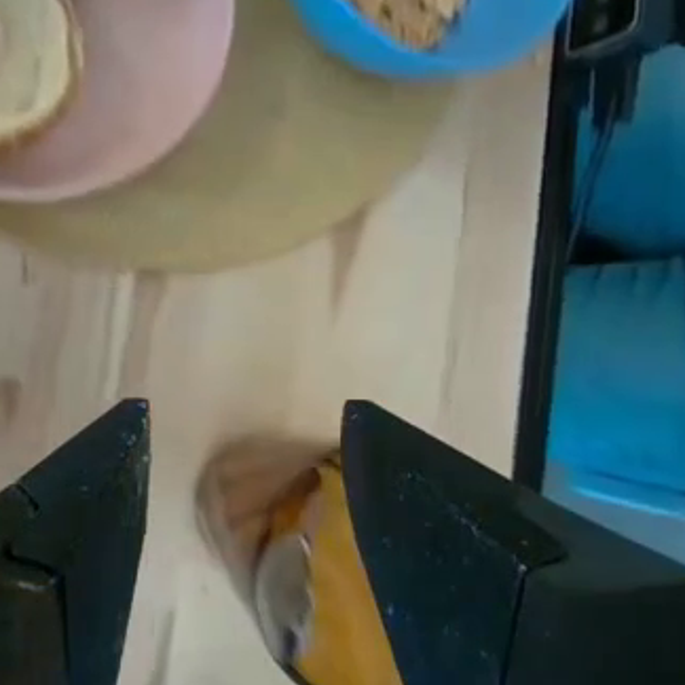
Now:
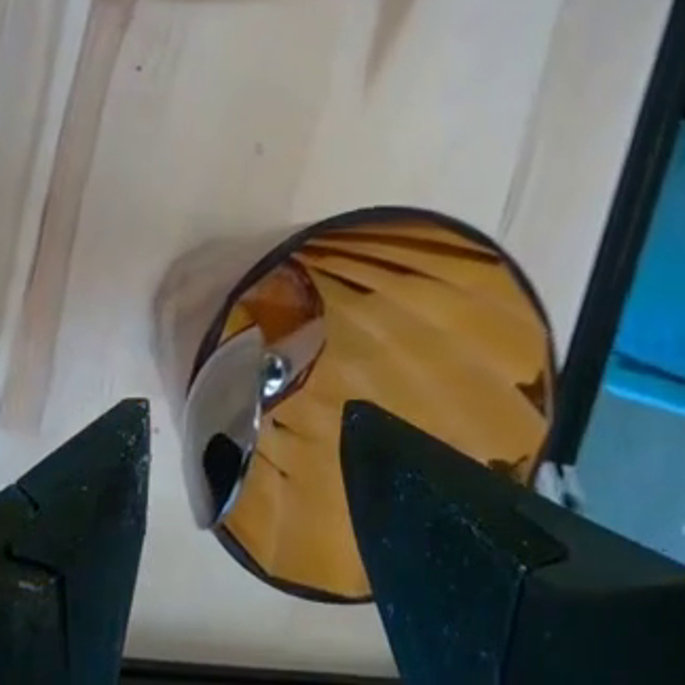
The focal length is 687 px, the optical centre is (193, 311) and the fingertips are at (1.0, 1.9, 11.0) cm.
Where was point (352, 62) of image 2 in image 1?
[319, 302]
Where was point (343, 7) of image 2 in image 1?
[308, 265]
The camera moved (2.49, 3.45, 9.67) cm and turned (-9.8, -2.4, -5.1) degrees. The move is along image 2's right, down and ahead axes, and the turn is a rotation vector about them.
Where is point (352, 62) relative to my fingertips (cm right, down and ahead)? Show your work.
Same point in image 1: (319, 302)
Lens distortion: small
Corrected for the turn = (319, 302) rotated by (9.8, 2.4, 5.1) degrees = (357, 196)
Shift in y = 196 - 62 = 134 px
Pixels from centre = 196 - 311 = -115 px
Depth = (focal length × move down - pixels from centre × move ahead) / shift = (687 × 3.45 - (-115) × 9.67) / 134 = (2370.15 - (-1112.05)) / 134 = 3482.2 / 134 = 26.0 cm
Right of the camera = (x - centre x) × depth / focal length = (352 - 193) × 26.0 / 687 = 6.0 cm
Down from the camera = (y - centre y) × depth / focal length = (62 - 311) × 26.0 / 687 = -9.4 cm
From the fingertips = (right, down, depth) - fingertips = (6.0, -9.4, 26.0) - (1.0, 1.9, 11.0) = (5.0, -11.3, 15.0) cm
Would the fingertips close on that exact spot? no
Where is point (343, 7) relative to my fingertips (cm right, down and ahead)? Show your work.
Same point in image 1: (308, 265)
Lens distortion: small
Corrected for the turn = (308, 265) rotated by (9.8, 2.4, 5.1) degrees = (350, 156)
Shift in y = 156 - 7 = 149 px
Pixels from centre = 156 - 311 = -155 px
Depth = (focal length × move down - pixels from centre × move ahead) / shift = (687 × 3.45 - (-155) × 9.67) / 149 = (2370.15 - (-1498.85)) / 149 = 3869 / 149 = 26.0 cm
Right of the camera = (x - centre x) × depth / focal length = (343 - 193) × 26.0 / 687 = 5.7 cm
Down from the camera = (y - centre y) × depth / focal length = (7 - 311) × 26.0 / 687 = -11.5 cm
From the fingertips = (right, down, depth) - fingertips = (5.7, -11.5, 26.0) - (1.0, 1.9, 11.0) = (4.7, -13.4, 15.0) cm
Would the fingertips close on that exact spot? no
